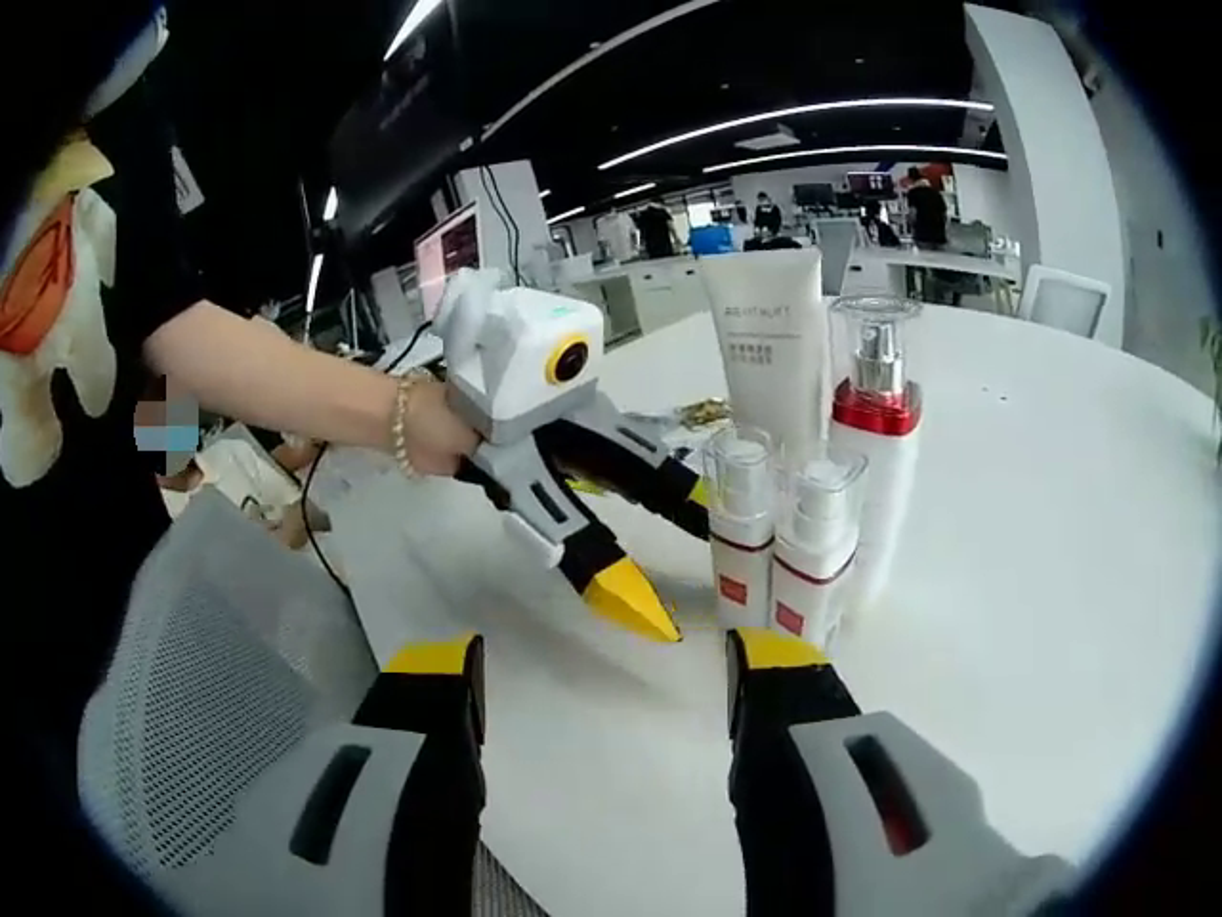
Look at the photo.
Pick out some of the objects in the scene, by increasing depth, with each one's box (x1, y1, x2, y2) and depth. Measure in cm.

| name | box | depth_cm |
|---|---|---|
| white squeeze tube | [769, 453, 867, 653] | 12.2 |
| red and white bottle | [829, 296, 922, 613] | 13.2 |
| white squeeze tube | [705, 424, 775, 629] | 14.2 |
| white squeeze tube | [701, 248, 831, 458] | 15.8 |
| beaded bracelet | [391, 369, 433, 478] | 22.4 |
| computer monitor | [414, 203, 481, 321] | 68.1 |
| blue box | [689, 224, 735, 256] | 250.3 |
| computer monitor | [846, 172, 895, 199] | 326.2 |
| computer monitor | [794, 183, 836, 208] | 396.1 |

